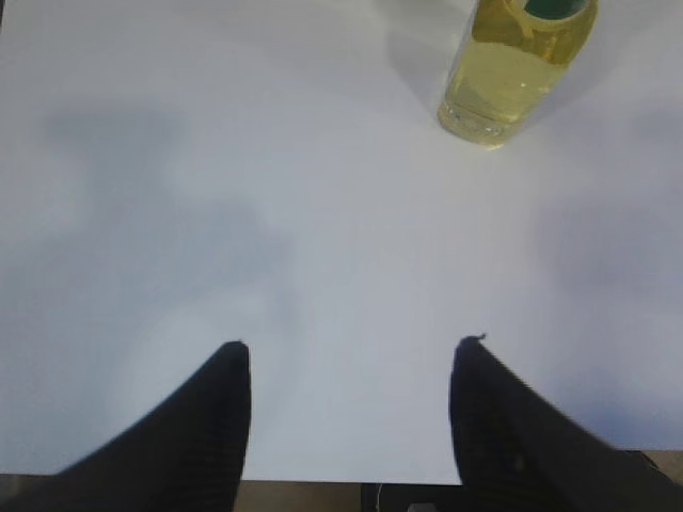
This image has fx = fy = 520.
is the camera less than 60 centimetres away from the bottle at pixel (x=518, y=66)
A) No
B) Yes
B) Yes

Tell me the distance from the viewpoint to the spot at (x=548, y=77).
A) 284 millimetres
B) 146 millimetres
A) 284 millimetres

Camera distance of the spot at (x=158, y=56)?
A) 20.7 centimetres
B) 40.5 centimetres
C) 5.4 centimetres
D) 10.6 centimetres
B) 40.5 centimetres

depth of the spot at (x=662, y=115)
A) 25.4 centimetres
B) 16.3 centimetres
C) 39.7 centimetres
C) 39.7 centimetres

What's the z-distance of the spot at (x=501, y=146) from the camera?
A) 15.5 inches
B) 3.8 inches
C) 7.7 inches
A) 15.5 inches

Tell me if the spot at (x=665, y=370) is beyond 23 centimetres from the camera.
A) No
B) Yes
B) Yes

